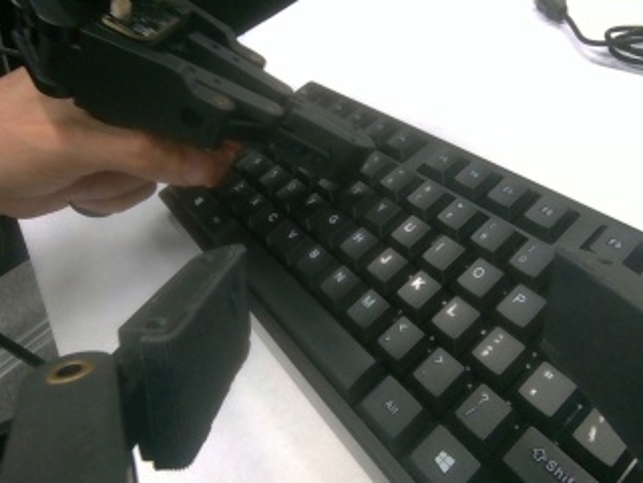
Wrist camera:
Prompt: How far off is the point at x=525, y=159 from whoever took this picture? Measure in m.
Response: The point at x=525, y=159 has a depth from the camera of 0.222 metres.

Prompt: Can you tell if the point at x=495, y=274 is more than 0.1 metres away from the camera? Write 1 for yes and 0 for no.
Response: 1

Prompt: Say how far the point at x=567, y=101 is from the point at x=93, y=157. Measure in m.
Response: Measured in 3D, the distance from the point at x=567, y=101 to the point at x=93, y=157 is 0.245 metres.

